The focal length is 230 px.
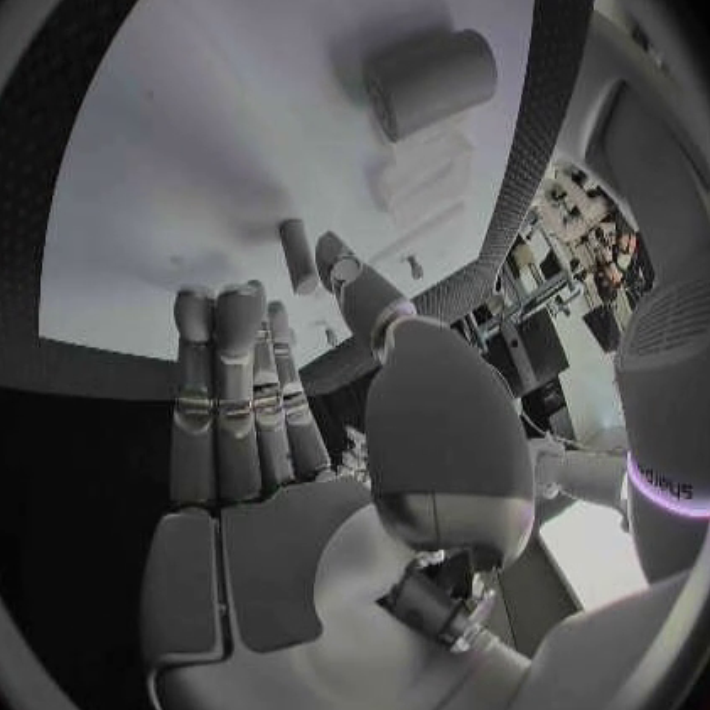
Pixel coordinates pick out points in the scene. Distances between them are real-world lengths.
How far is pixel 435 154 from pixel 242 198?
5.28 inches

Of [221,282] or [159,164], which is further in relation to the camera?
[221,282]

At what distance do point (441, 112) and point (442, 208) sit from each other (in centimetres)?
12.5

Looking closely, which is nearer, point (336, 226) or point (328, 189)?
point (328, 189)

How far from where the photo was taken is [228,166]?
8.4cm

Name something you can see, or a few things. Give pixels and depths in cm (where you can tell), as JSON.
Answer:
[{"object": "grey cylinder", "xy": [430, 83]}, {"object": "small peg", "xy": [299, 255], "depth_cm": 12.1}]

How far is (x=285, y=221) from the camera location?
0.431 feet

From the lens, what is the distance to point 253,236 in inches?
5.02

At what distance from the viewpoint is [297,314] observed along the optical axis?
0.251 meters

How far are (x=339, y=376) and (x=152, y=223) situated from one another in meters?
0.626

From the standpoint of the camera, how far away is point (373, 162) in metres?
0.126

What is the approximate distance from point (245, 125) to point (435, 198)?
16.1cm

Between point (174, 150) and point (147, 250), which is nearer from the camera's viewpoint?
point (174, 150)

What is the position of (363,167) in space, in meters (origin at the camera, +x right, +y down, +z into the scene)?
(0.007, -0.096, 0.127)

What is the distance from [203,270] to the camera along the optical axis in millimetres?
127

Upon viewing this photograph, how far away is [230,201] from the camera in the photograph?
100mm

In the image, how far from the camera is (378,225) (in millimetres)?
182

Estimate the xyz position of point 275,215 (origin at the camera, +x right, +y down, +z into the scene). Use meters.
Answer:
(-0.048, -0.069, 0.123)
